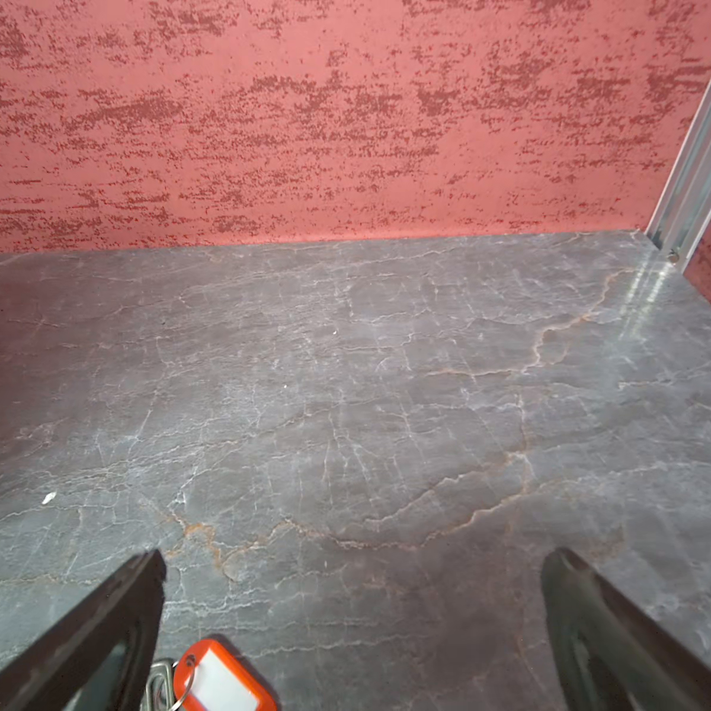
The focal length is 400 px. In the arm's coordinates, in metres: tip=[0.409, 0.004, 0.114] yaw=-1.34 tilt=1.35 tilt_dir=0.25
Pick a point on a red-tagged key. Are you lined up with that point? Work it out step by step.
Red-tagged key: pixel (224, 687)
Where the gripper would land if lowered vertically: (369, 696)
Offset right in the image ≈ -0.058 m
Offset up in the image ≈ 0.002 m
Image right, in the arm's axes = (cos(yaw), sin(yaw)) = (cos(-1.34), sin(-1.34)) = (0.229, -0.973)
Image up, in the arm's axes = (-sin(yaw), cos(yaw)) = (0.973, 0.229)
Move = offset right · image right + offset up · image up = -0.058 · (0.229, -0.973) + 0.002 · (0.973, 0.229) = (-0.011, 0.057) m
New position = tip + move = (0.409, 0.004) + (-0.011, 0.057) = (0.398, 0.061) m
Length of the move = √((-0.011)² + 0.057²) = 0.058 m
Lined up (within 0.02 m)? 0.058 ≥ 0.02, so no
